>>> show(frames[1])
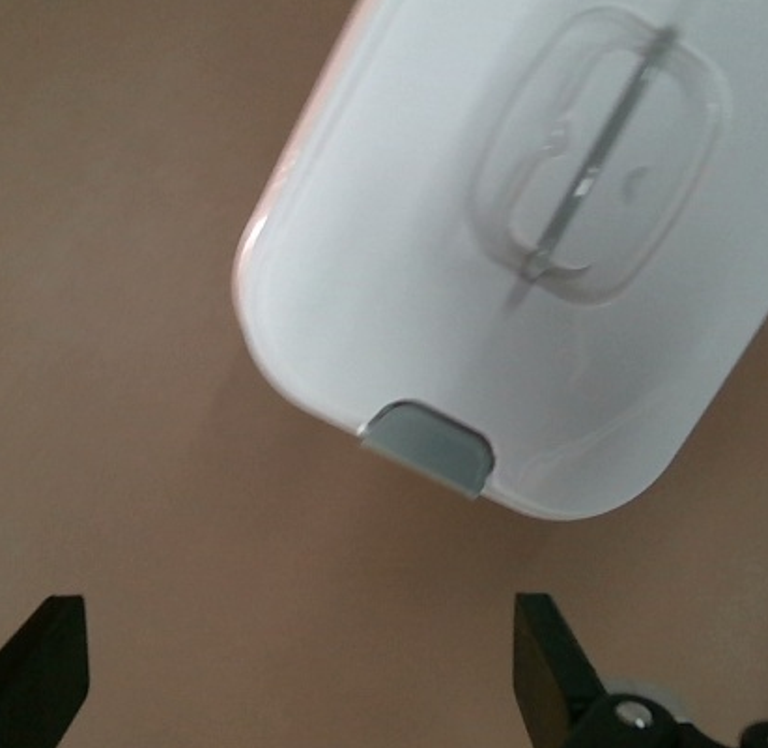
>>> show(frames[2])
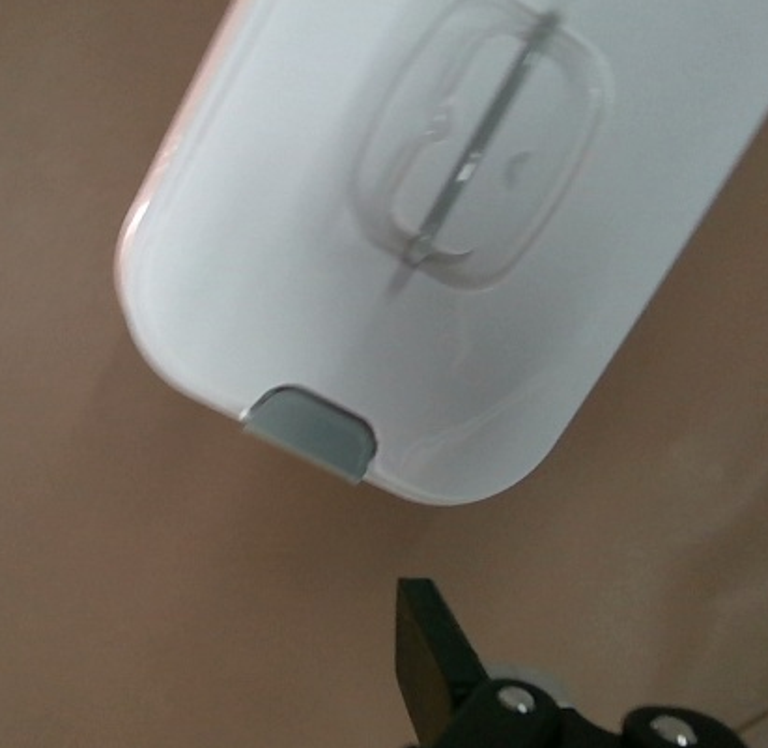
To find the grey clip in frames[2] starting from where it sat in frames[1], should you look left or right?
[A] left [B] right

[A]

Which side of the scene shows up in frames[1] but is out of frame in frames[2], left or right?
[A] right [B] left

[B]

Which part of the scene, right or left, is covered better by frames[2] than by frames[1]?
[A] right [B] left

[A]

